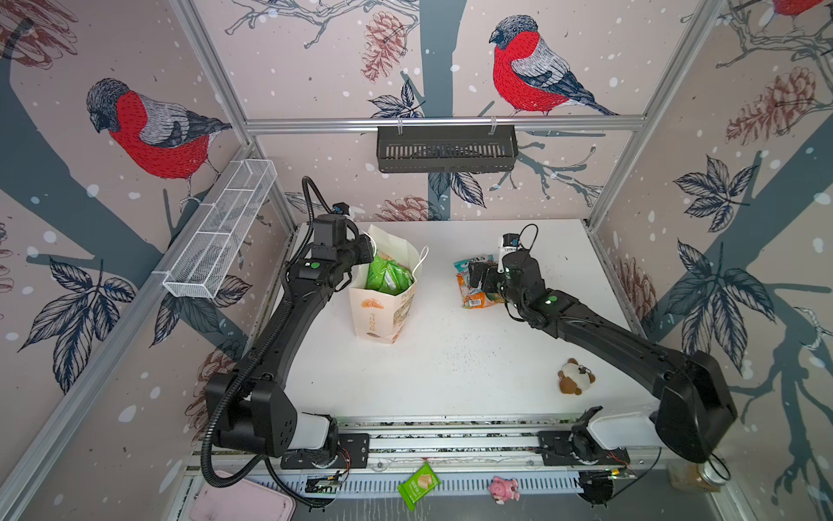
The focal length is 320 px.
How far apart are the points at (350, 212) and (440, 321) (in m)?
0.44
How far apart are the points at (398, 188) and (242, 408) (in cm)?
84.7
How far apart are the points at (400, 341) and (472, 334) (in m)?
0.21
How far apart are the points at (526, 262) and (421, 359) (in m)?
0.46
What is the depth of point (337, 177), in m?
1.12
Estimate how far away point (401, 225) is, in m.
1.26
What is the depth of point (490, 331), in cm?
94.6
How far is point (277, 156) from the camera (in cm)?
104.7
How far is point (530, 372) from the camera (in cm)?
87.3
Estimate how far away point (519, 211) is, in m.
1.22
